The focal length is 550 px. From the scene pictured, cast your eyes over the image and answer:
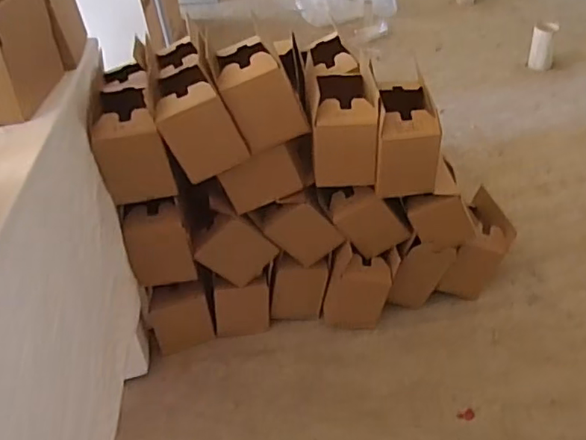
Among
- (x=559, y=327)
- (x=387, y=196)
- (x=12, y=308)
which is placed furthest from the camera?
(x=559, y=327)

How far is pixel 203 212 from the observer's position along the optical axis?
1.27 meters

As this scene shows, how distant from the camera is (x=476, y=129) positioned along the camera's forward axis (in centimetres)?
226.4

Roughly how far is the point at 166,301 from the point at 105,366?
0.38 meters

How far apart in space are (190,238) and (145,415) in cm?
41.9

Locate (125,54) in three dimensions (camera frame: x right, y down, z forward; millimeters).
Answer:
(-459, -459, 1535)

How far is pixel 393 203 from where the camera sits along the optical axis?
1.27 m

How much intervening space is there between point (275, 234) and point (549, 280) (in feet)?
2.67

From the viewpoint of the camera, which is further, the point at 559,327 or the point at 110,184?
the point at 559,327

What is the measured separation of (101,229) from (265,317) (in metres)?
0.52

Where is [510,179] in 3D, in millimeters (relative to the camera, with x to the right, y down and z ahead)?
(763, -140, 1864)

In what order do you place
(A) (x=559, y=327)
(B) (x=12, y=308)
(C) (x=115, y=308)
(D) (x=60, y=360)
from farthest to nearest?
1. (A) (x=559, y=327)
2. (C) (x=115, y=308)
3. (D) (x=60, y=360)
4. (B) (x=12, y=308)

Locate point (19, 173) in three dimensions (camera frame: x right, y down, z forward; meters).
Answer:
(-0.385, -0.069, 0.827)

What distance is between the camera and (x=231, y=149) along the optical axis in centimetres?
116.4

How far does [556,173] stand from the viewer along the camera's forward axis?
1.91 meters

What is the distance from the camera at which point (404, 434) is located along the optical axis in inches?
48.35

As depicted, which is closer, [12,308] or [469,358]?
[12,308]

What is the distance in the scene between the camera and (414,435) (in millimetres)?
1226

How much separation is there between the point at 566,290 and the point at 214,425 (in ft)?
3.26

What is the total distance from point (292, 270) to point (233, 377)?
29.1 cm

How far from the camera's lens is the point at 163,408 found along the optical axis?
1.37 m

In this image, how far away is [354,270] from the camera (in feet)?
4.55
